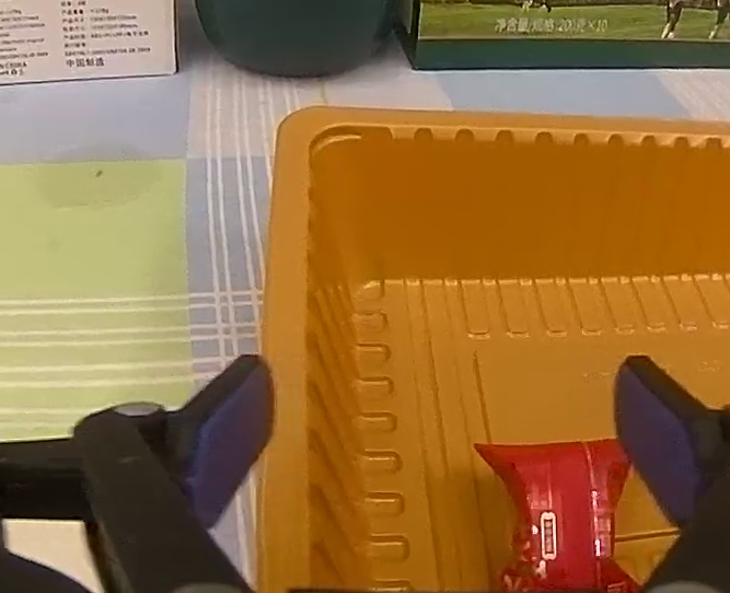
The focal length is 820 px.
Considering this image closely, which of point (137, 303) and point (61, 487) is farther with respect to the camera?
point (137, 303)

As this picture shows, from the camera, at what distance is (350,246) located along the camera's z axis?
0.317 metres

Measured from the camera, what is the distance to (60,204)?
36.3 centimetres

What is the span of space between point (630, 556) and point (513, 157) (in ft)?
0.506

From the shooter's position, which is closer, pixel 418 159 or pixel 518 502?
pixel 518 502

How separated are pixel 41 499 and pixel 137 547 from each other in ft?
0.081

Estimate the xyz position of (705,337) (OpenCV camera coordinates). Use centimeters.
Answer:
(13.9, 2.0, 31.6)

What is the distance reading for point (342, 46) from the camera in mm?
450

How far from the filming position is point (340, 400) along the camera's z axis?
0.255 metres

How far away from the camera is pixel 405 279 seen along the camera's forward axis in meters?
0.332

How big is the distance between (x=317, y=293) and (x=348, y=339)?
0.146ft

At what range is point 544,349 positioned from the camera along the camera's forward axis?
309 millimetres

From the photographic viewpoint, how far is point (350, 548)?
226mm

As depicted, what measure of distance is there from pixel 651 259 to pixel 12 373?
0.263m

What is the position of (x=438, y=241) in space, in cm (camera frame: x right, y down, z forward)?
(2.9, -2.2, 32.3)

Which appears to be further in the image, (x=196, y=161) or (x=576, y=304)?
(x=196, y=161)

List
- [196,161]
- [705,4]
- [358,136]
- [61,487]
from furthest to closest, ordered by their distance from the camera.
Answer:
1. [705,4]
2. [196,161]
3. [358,136]
4. [61,487]

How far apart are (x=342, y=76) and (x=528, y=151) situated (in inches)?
7.63

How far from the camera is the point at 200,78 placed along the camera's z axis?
0.455 metres

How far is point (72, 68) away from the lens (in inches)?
17.33

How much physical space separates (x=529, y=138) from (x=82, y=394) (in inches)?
7.58

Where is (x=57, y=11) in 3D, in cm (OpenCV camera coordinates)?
(-17.7, -15.4, 41.7)

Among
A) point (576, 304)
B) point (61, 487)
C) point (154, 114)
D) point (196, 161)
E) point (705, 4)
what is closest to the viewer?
point (61, 487)
